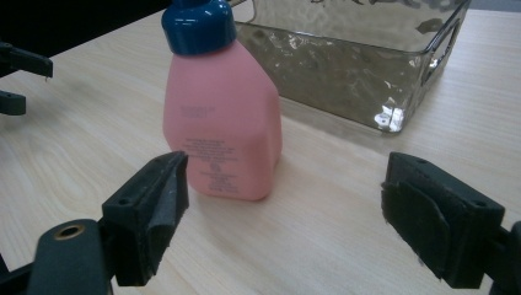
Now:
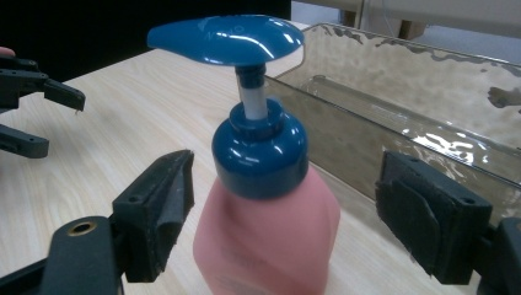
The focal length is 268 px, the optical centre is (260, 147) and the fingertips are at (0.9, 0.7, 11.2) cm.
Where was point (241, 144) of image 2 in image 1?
[183, 12]
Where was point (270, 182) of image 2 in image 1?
[206, 37]
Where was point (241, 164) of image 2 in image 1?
[184, 25]
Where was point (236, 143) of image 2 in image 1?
[180, 12]
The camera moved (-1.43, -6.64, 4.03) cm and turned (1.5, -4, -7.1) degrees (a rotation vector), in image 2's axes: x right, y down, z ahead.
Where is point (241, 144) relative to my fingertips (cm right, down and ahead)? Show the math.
In image 1: (183, 12)
Lens distortion: small
Without the rotation = (183, 12) rotated by (-1.5, 4, 7.1) degrees = (220, 16)
Shift in y = 16 - 144 = -128 px
Pixels from centre = 16 - 147 = -131 px
Depth = (focal length · move down - pixels from centre · move ahead) / shift = (268 · (-6.64) - (-131) · 4.03) / (-128) = (-1779.52 - (-527.93)) / (-128) = -1251.59 / (-128) = 9.8 cm
Right of the camera = (x - centre x) · depth / focal length = (241 - 260) · 9.8 / 268 = -0.7 cm
Down from the camera = (y - centre y) · depth / focal length = (144 - 147) · 9.8 / 268 = -0.1 cm
Offset = (right, down, depth) - fingertips = (-0.7, -0.1, 9.8) - (0.9, 0.7, 11.2) = (-1.6, -0.8, -1.4) cm
Between the fingers? maybe
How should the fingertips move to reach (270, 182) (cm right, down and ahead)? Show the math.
In image 1: (206, 37)
Lens distortion: small
Without the rotation = (206, 37) rotated by (-1.5, 4, 7.1) degrees = (239, 42)
Shift in y = 42 - 182 = -140 px
Pixels from centre = 42 - 147 = -105 px
Depth = (focal length · move down - pixels from centre · move ahead) / shift = (268 · (-6.64) - (-105) · 4.03) / (-140) = (-1779.52 - (-423.15)) / (-140) = -1356.37 / (-140) = 9.7 cm
Right of the camera = (x - centre x) · depth / focal length = (270 - 260) · 9.7 / 268 = 0.4 cm
Down from the camera = (y - centre y) · depth / focal length = (182 - 147) · 9.7 / 268 = 1.3 cm
Offset = (right, down, depth) - fingertips = (0.4, 1.3, 9.7) - (0.9, 0.7, 11.2) = (-0.5, 0.6, -1.5) cm
Between the fingers? yes
